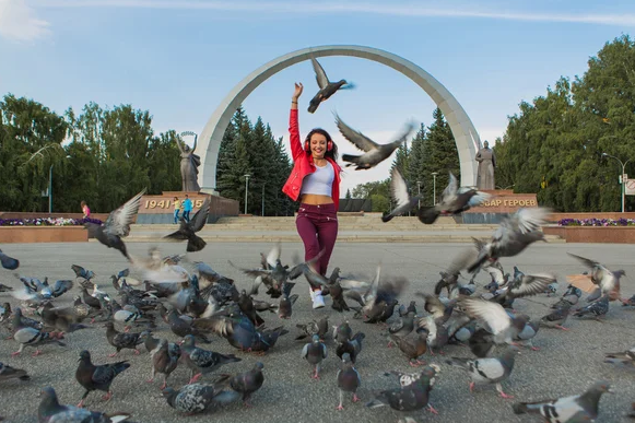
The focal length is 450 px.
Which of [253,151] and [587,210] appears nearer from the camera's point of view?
[587,210]

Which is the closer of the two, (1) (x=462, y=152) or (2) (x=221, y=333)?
(2) (x=221, y=333)

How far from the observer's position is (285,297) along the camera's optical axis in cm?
398

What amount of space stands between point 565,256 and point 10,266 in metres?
11.4

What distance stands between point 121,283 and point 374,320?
312 centimetres

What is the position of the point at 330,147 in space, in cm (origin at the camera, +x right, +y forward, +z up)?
(14, 485, 69)

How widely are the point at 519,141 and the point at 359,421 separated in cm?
5110

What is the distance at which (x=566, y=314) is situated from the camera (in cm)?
385

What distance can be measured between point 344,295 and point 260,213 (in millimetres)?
55724

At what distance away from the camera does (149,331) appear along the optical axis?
3.46 metres

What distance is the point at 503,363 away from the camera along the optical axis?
2.41 metres

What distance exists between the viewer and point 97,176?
46302 millimetres

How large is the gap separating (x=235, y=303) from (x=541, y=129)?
4664 cm

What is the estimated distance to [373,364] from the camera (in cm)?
293

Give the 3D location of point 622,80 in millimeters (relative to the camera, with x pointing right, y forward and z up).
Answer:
(26035, 38368, 11200)

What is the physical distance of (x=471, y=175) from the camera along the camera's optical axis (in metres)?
34.4

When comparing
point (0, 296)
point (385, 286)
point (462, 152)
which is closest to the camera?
point (385, 286)

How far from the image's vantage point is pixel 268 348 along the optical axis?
3137 millimetres

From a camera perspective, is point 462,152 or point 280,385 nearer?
point 280,385

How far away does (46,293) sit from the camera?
4.61 m

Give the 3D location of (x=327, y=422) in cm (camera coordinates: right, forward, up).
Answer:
(5, 209, -97)

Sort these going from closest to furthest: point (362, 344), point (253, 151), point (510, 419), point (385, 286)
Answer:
1. point (510, 419)
2. point (362, 344)
3. point (385, 286)
4. point (253, 151)

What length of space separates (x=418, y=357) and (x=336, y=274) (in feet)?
4.29
